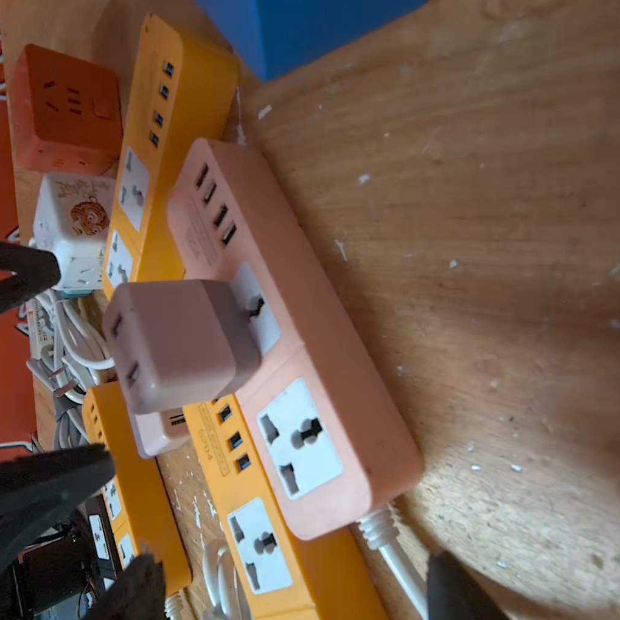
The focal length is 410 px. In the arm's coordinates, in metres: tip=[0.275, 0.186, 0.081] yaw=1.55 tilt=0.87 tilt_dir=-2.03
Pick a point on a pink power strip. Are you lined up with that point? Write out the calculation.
Pink power strip: at (334, 443)
Going straight down, the gripper lands at: (441, 482)
Error right in the image ≈ -0.023 m
Error up in the image ≈ 0.015 m
Image right, in the arm's axes = (cos(yaw), sin(yaw)) = (cos(1.55), sin(1.55)) = (0.021, 1.000)
Image up, in the arm's axes = (-sin(yaw), cos(yaw)) = (-1.000, 0.021)
Move = error right × image right + error up × image up = -0.023 × (0.021, 1.000) + 0.015 × (-1.000, 0.021) = (-0.015, -0.023) m
Target = tip + move = (0.275, 0.186) + (-0.015, -0.023) = (0.260, 0.163) m
Distance to move = √((-0.015)² + (-0.023)²) = 0.027 m
Lined up (within 0.02 m)? 0.027 ≥ 0.02, so no
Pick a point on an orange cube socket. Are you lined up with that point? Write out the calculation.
Orange cube socket: at (62, 93)
Going straight down, the gripper lands at: (441, 482)
Error right in the image ≈ -0.264 m
Error up in the image ≈ 0.184 m
Image right, in the arm's axes = (cos(yaw), sin(yaw)) = (cos(1.55), sin(1.55)) = (0.021, 1.000)
Image up, in the arm's axes = (-sin(yaw), cos(yaw)) = (-1.000, 0.021)
Move = error right × image right + error up × image up = -0.264 × (0.021, 1.000) + 0.184 × (-1.000, 0.021) = (-0.190, -0.260) m
Target = tip + move = (0.275, 0.186) + (-0.190, -0.260) = (0.085, -0.074) m
Distance to move = √((-0.190)² + (-0.260)²) = 0.322 m
Lined up (within 0.02 m)? 0.322 ≥ 0.02, so no
